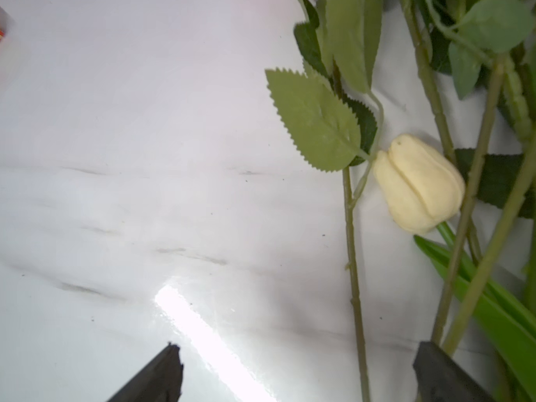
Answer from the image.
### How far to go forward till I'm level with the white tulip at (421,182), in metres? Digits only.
0.04

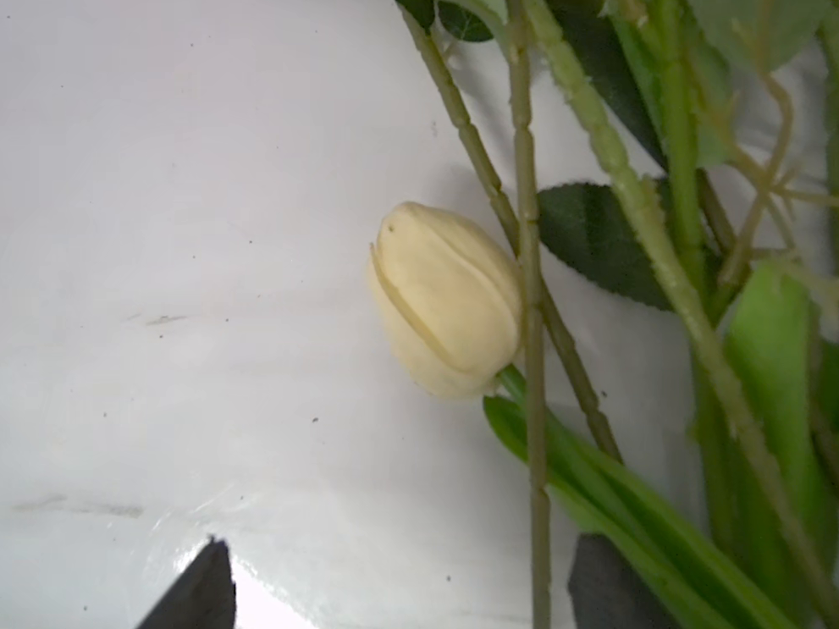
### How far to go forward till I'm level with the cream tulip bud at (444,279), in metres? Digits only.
0.04

